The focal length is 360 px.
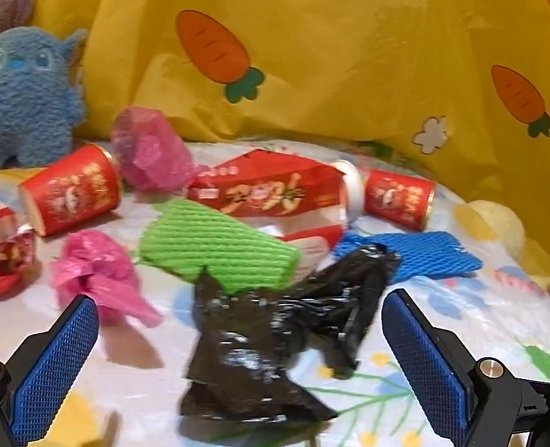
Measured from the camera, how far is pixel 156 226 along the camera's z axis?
27.8 cm

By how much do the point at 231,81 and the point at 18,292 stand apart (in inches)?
16.58

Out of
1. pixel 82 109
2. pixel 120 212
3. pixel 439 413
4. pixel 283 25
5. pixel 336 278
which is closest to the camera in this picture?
pixel 439 413

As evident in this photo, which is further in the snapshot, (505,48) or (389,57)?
(505,48)

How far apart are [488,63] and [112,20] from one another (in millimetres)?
616

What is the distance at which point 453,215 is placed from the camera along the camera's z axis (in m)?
0.443

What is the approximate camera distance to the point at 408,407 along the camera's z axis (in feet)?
0.633

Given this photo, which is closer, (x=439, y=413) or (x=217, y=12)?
(x=439, y=413)

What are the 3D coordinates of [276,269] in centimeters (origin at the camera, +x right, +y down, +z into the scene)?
(0.1, 3.2, 24.5)

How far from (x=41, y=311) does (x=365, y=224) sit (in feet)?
1.127

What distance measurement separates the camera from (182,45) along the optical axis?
449 mm

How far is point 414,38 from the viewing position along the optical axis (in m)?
0.397

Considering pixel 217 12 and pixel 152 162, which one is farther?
pixel 217 12

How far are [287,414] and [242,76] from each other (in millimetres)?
474

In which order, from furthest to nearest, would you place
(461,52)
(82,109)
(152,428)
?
1. (461,52)
2. (82,109)
3. (152,428)

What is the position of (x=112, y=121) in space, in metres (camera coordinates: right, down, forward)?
(-0.220, -0.138, 0.426)

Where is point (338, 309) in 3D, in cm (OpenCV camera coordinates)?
(4.0, 5.4, 21.5)

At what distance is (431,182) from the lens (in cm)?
38.8

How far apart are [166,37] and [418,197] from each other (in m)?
0.396

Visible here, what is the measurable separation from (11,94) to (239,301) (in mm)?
377

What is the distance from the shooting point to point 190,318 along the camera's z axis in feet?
0.765

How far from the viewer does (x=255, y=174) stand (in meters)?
0.313

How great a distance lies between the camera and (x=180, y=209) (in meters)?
0.286
